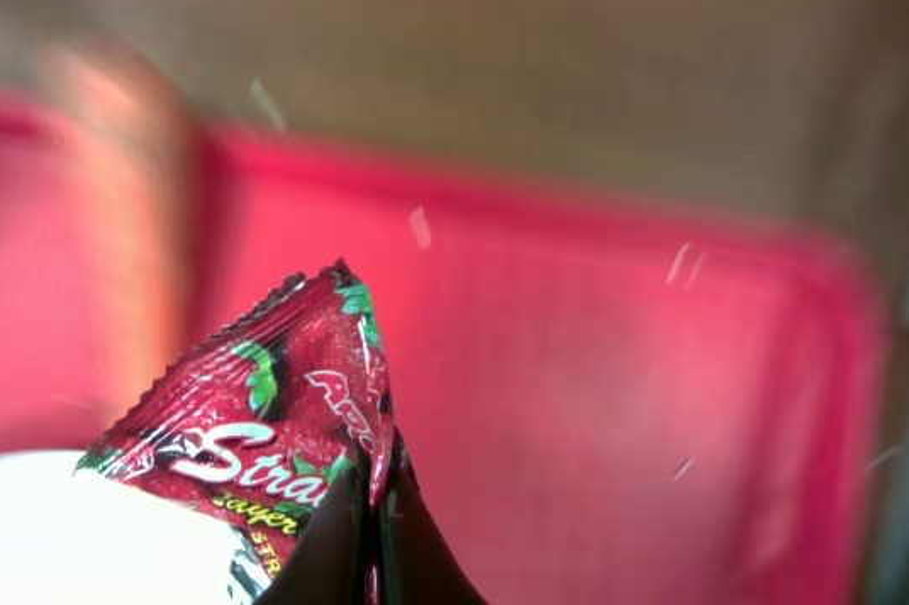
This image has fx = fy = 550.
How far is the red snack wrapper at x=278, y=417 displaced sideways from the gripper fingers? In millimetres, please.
left: 18 mm
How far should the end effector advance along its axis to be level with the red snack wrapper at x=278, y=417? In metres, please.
0.015 m
